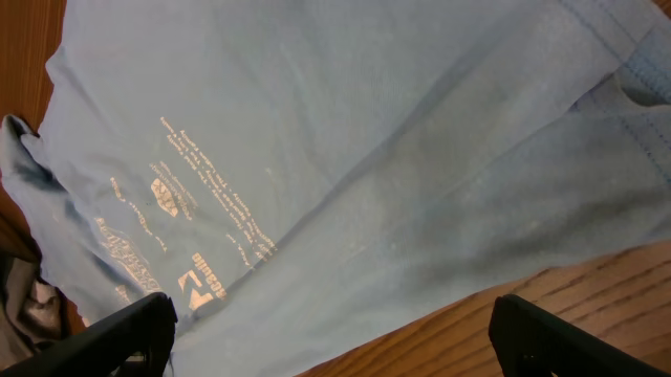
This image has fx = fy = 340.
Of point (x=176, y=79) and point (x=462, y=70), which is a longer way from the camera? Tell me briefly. Point (x=176, y=79) is further away.
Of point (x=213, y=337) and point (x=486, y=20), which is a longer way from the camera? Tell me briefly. Point (x=213, y=337) is further away.
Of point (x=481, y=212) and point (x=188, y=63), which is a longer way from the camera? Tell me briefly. Point (x=188, y=63) is further away.
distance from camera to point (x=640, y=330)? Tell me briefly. About 164 millimetres from the camera.
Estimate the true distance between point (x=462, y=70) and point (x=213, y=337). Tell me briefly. About 341 millimetres, straight-line.
